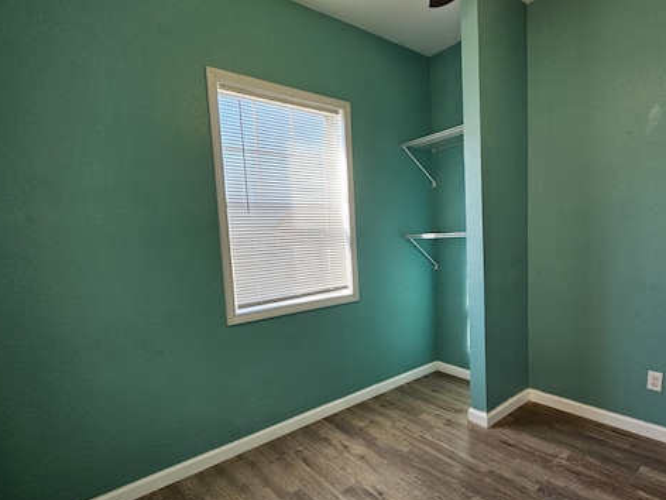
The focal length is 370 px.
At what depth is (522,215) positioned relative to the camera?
2.40 meters

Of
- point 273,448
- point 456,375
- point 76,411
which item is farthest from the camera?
point 456,375

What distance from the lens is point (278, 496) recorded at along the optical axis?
175 cm

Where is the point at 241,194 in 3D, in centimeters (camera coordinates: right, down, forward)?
(-51, -31, 225)

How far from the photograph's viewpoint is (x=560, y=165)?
2257mm

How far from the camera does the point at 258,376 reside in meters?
2.24

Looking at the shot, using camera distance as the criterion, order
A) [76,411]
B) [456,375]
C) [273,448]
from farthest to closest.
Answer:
[456,375], [273,448], [76,411]

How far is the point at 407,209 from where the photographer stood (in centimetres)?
295

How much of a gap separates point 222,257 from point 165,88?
2.87ft

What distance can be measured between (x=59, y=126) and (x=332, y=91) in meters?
1.51

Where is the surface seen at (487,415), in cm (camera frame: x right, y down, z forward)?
(99, 106, 216)

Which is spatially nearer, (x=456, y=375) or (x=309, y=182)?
(x=309, y=182)

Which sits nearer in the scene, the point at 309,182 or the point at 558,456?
the point at 558,456

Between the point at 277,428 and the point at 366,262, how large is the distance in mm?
1269

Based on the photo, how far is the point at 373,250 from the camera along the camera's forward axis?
9.02ft

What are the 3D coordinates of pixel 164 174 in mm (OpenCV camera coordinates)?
(-822, -363, 1991)

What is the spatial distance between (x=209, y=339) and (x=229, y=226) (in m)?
0.64

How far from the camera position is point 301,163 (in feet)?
8.16

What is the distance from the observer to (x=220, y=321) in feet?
6.98

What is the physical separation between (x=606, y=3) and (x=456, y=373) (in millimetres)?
2680

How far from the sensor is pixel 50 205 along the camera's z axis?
68.4 inches

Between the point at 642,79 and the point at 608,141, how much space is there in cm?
33

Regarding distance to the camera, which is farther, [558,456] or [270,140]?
[270,140]
